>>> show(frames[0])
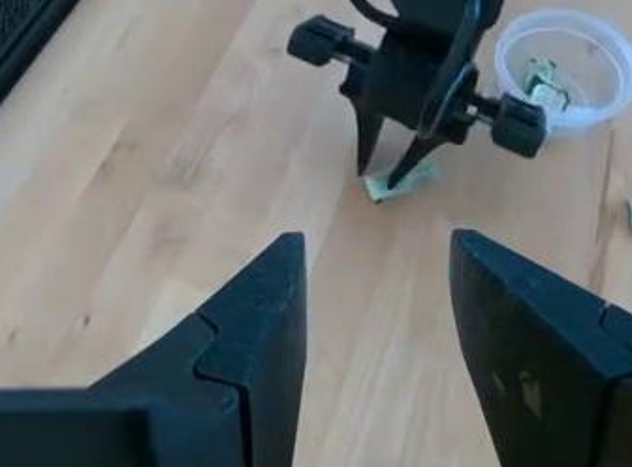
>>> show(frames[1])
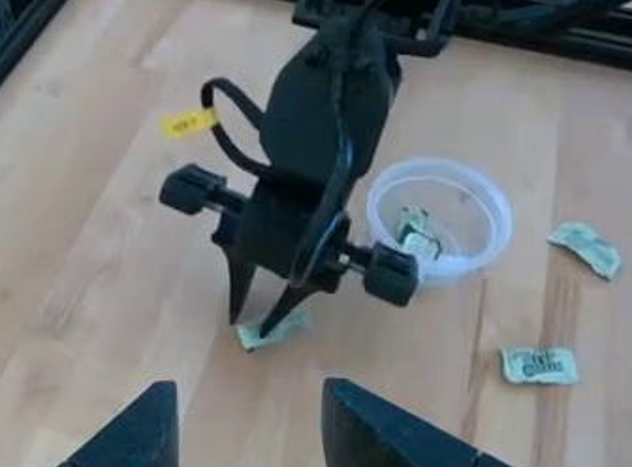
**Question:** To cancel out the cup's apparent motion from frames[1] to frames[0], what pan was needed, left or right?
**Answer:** Right

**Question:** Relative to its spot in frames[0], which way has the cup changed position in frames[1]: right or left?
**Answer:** Left

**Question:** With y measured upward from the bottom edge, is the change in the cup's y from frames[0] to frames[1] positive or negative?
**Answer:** Negative

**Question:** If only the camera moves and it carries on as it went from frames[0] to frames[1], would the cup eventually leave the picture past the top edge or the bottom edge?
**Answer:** The bottom edge

